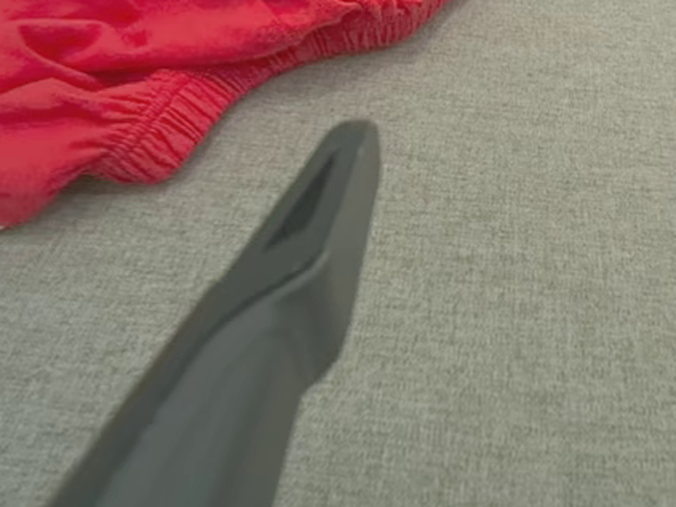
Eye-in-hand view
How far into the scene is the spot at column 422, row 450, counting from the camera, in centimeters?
18.6
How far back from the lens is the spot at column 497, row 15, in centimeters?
28.8
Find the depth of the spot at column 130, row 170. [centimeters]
23.0
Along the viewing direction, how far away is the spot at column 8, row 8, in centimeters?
24.8
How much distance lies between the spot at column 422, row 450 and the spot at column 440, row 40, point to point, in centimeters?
15.2
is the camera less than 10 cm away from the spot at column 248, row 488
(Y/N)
Y
